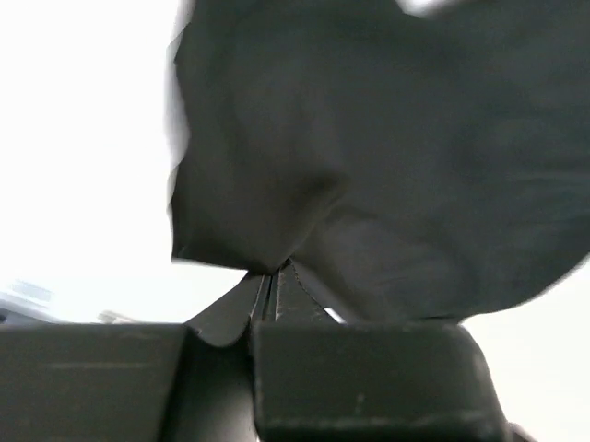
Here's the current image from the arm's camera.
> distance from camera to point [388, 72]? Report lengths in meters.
0.246 m
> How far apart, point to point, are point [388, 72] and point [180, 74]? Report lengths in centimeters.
14.0 cm
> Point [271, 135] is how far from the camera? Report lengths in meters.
0.251 m
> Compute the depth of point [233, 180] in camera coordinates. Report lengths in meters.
0.253 m
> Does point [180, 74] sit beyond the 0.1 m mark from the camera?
Yes
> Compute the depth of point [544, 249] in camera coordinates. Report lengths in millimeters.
341 mm
